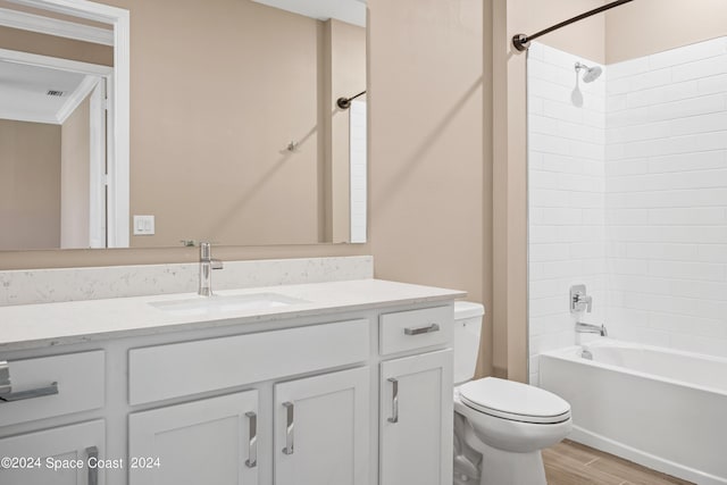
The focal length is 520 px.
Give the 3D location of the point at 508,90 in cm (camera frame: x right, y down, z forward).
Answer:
(75, -79, 270)

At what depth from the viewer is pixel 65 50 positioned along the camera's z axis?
63.8 inches

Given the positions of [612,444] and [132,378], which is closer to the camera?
[132,378]

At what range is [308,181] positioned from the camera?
6.88ft

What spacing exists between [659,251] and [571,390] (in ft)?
3.21

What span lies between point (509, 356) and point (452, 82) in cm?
142

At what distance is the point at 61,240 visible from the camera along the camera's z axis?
1608mm

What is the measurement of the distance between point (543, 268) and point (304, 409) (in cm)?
189

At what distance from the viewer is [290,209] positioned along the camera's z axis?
2.05 m

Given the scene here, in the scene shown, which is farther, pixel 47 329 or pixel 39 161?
pixel 39 161

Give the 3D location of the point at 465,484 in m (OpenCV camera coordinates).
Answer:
(0.42, 1.01, 2.18)

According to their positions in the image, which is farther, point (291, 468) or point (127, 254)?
point (127, 254)

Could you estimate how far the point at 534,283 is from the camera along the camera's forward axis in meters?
2.84

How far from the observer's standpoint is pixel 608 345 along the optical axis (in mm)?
3078

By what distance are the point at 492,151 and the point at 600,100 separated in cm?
102

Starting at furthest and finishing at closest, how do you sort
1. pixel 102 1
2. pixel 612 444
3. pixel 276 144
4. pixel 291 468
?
1. pixel 612 444
2. pixel 276 144
3. pixel 102 1
4. pixel 291 468

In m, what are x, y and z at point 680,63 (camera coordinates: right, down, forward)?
(1.79, -1.01, 2.94)

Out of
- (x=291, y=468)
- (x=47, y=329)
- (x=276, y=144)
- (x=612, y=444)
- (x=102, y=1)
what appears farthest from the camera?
(x=612, y=444)

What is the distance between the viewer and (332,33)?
2.14m

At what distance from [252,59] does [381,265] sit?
997 millimetres

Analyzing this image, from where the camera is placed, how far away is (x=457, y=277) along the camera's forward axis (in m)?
2.61

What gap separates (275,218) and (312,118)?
0.44m

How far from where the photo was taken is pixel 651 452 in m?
2.43
